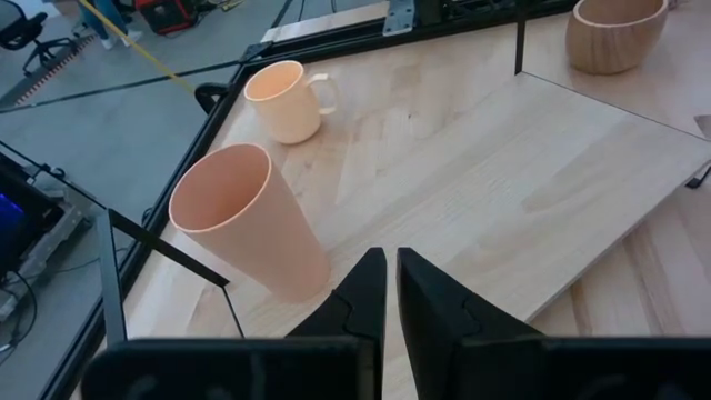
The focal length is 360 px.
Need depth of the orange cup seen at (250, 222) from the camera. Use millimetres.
226 millimetres.
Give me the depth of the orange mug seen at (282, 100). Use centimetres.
I'd estimate 46.1 centimetres.
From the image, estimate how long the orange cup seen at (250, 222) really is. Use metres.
0.139 metres, roughly.
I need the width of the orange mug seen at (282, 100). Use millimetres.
106 millimetres, roughly.
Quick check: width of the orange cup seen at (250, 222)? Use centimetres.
6.8 centimetres
